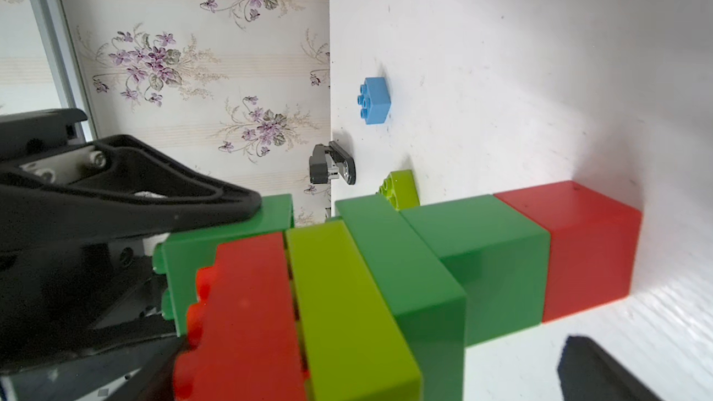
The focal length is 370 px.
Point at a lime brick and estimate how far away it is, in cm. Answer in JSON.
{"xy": [361, 363], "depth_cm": 6.7}
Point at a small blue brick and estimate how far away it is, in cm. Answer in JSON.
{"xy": [372, 99], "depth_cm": 34.6}
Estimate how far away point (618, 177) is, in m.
0.133
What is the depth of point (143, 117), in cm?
62.9
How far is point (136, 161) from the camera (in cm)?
16.0
